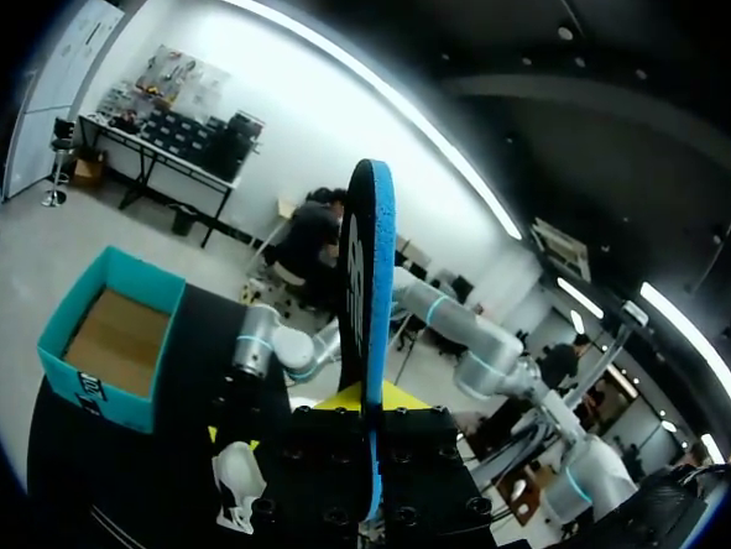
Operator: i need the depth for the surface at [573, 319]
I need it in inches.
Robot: Estimated at 207.4 in.
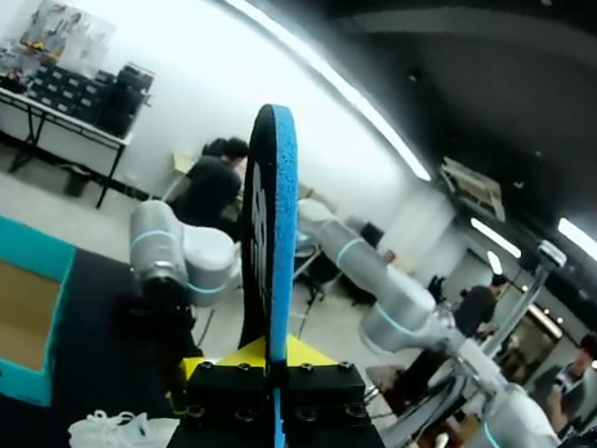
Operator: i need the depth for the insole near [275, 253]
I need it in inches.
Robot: Estimated at 3.3 in.
